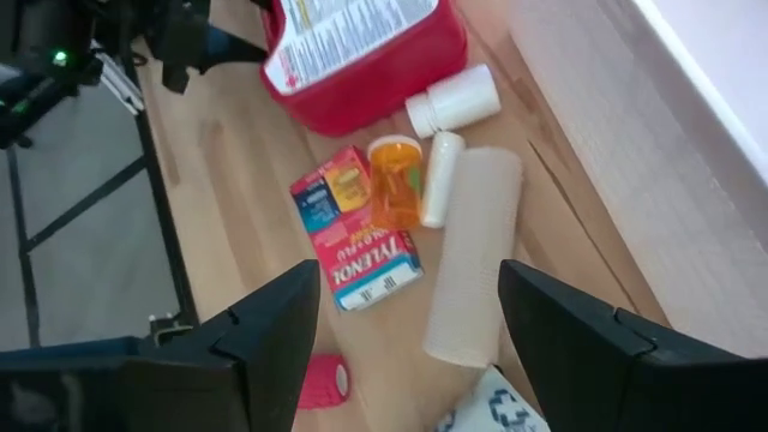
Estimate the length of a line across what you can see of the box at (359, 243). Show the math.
Physical size ≈ 12.7 cm
Opposite edges: (322, 167), (385, 295)
Apparent size = √((385 - 322)² + (295 - 167)²) = 143 px
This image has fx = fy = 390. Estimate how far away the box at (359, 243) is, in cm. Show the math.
Depth = focal length · physical size / apparent size = 390 · 12.7 / 143 = 34.6 cm
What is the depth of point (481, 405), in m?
0.244
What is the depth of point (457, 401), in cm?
29.4
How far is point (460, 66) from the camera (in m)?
0.325
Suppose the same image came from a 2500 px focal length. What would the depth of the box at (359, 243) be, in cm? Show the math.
Depth = focal length · physical size / apparent size = 2500 · 12.7 / 143 = 222.0 cm
